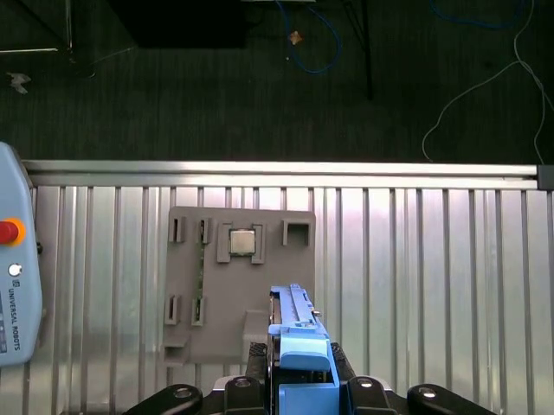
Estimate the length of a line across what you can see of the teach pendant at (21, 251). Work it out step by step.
True size ~ 26.6 cm
Opposite edges: (21, 162), (21, 364)
Size in the image = 364 - 162 = 202 px
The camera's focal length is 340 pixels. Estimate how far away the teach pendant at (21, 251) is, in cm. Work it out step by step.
Depth = focal length * true size / size in the image = 340 * 26.6 / 202 = 44.8 cm
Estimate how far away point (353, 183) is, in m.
0.499
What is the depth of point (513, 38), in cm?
138.8
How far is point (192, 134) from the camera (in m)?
1.314
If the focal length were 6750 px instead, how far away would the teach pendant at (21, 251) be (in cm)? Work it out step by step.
Depth = focal length * true size / size in the image = 6750 * 26.6 / 202 = 888.9 cm
